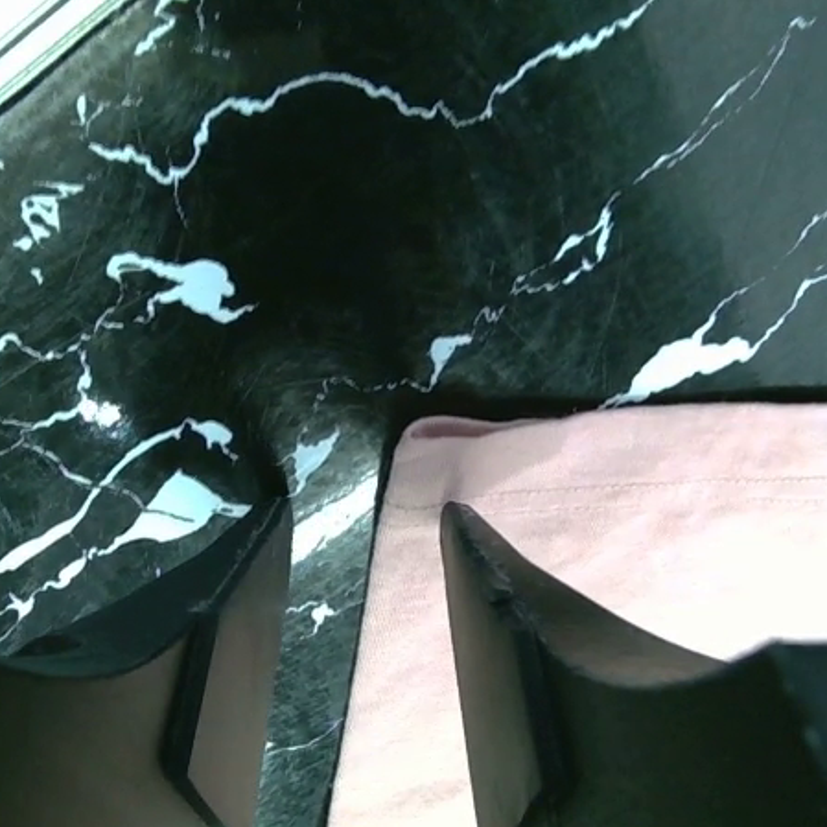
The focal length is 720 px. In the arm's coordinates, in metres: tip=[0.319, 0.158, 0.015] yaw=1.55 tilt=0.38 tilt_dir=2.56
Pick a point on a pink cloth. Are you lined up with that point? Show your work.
Pink cloth: pixel (728, 525)
Where the gripper would land: (358, 505)
Offset right in the image ≈ 0.093 m
Offset up in the image ≈ -0.018 m
Image right, in the arm's axes = (cos(yaw), sin(yaw)) = (cos(1.55), sin(1.55)) = (0.021, 1.000)
Image up, in the arm's axes = (-sin(yaw), cos(yaw)) = (-1.000, 0.021)
Move = offset right × image right + offset up × image up = 0.093 × (0.021, 1.000) + (-0.018) × (-1.000, 0.021) = (0.020, 0.093) m
Target = tip + move = (0.319, 0.158) + (0.020, 0.093) = (0.339, 0.251) m
Length of the move = √(0.020² + 0.093²) = 0.095 m
Lined up (within 0.02 m)? 0.095 ≥ 0.02, so no
